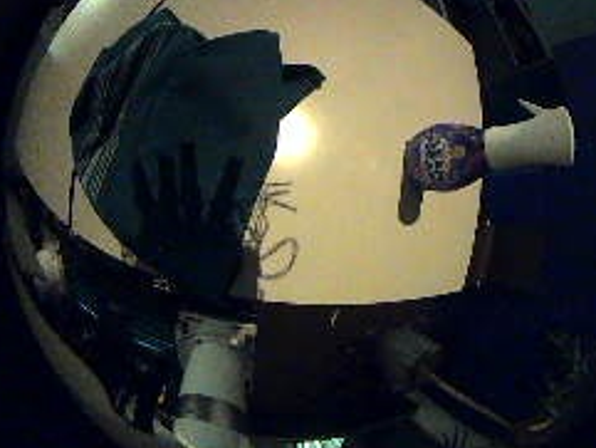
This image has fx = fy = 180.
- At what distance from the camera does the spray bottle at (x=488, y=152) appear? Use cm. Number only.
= 12.5
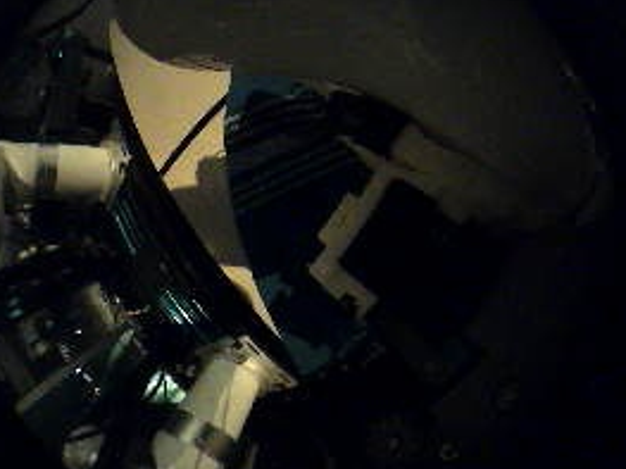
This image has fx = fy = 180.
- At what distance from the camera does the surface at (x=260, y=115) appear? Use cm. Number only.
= 11.3
